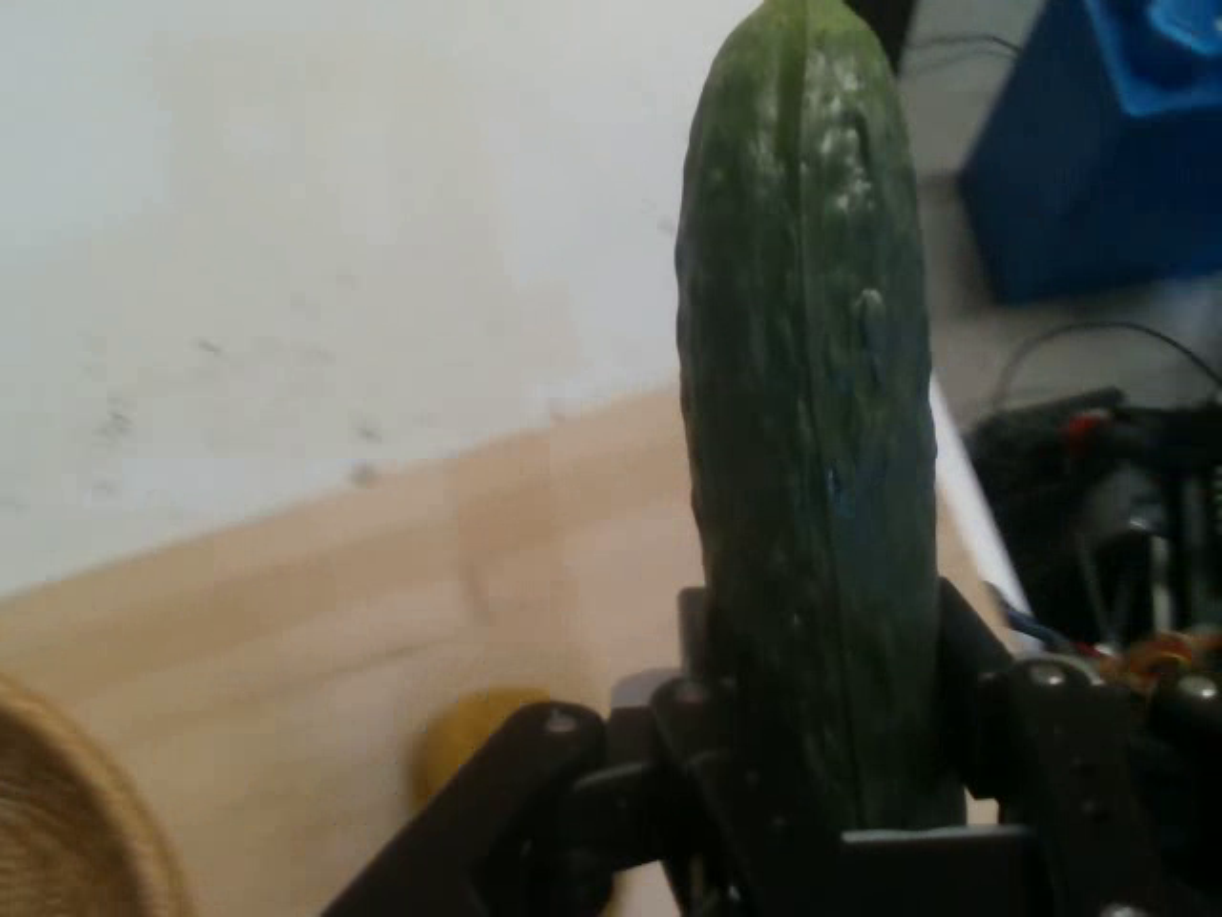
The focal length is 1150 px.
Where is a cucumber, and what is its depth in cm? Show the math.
Location: (804, 325)
Opposite edges: (685, 425), (929, 407)
Apparent span = √((929 - 685)² + (425 - 407)²) = 245 px
Actual span ≈ 3.1 cm
Depth = focal length × actual span / apparent span = 1150 × 3.1 / 245 = 14.6 cm
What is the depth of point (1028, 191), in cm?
115.6
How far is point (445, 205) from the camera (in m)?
0.511
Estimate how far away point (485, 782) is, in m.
0.122
